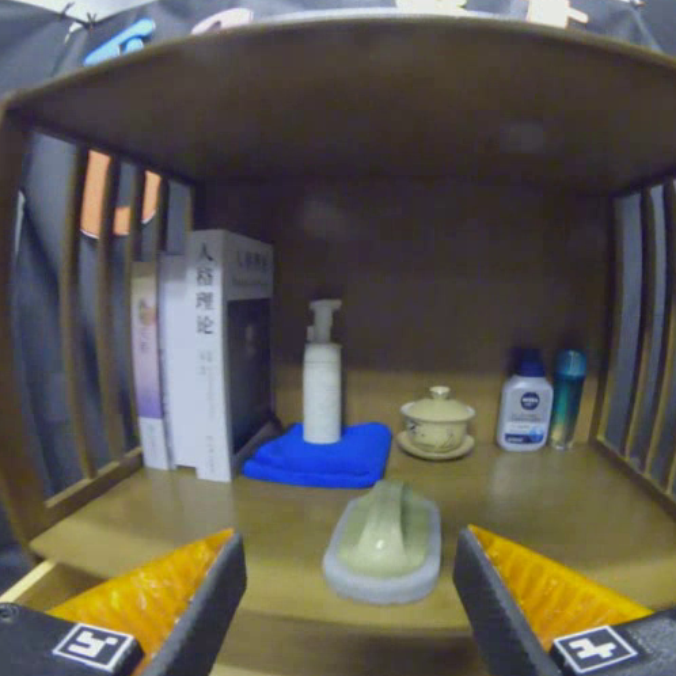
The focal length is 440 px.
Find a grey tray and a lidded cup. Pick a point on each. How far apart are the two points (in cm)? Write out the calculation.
Grey tray: at (383, 543), depth: about 24.0 cm
Lidded cup: at (437, 421), depth: about 44.7 cm
Difference in the image plane: about 8.7 cm
Depth difference = 44.7 - 24.0 = 20.7 cm
Distance = sqrt(difference in the image plane^2 + depth difference^2) = sqrt(8.7^2 + 20.7^2) = 22.5 cm
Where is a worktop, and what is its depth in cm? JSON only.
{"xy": [565, 523], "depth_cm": 31.8}
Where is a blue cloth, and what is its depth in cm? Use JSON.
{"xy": [321, 455], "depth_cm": 42.8}
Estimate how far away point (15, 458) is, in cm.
23.6
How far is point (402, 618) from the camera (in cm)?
21.5
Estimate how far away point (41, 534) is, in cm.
25.0
